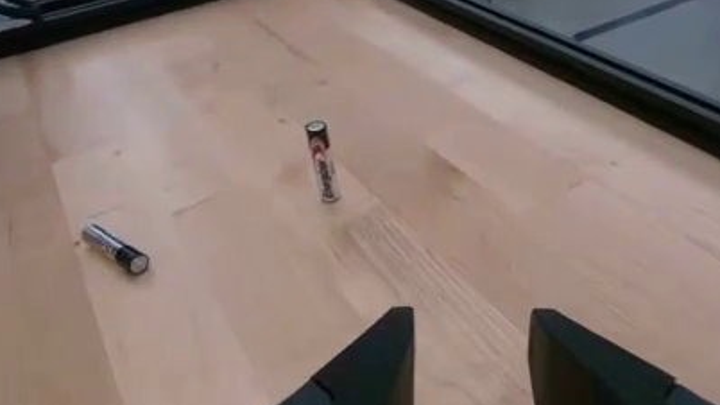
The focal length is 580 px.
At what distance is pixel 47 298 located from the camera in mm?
275

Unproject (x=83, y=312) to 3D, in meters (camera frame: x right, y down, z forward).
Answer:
(-0.120, 0.049, 0.265)

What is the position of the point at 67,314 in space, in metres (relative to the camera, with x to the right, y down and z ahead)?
(-0.127, 0.049, 0.265)

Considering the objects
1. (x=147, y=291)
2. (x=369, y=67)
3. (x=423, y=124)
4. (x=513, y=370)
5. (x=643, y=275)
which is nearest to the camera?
(x=513, y=370)

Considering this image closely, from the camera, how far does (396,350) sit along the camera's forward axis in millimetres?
84

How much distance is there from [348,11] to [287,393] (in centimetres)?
38.3

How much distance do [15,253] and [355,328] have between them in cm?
18.6

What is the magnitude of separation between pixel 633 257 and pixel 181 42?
406 mm

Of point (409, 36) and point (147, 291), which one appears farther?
point (409, 36)

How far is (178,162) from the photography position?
1.159 ft

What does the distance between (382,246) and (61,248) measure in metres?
0.162

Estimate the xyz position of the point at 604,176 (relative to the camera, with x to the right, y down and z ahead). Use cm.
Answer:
(12.6, -1.3, 28.8)

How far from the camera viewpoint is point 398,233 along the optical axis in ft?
0.903

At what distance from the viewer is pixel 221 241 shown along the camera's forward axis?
0.290m

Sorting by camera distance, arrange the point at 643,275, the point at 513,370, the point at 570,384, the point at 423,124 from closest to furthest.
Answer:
the point at 570,384 < the point at 513,370 < the point at 643,275 < the point at 423,124

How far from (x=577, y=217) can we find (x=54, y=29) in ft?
1.551

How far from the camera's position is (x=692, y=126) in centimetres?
29.8

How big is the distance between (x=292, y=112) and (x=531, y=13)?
243.3cm

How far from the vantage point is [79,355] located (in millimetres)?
245

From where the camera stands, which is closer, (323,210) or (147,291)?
(147,291)

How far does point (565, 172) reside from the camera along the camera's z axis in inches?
11.61

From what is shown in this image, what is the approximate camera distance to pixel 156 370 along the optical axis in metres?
0.233
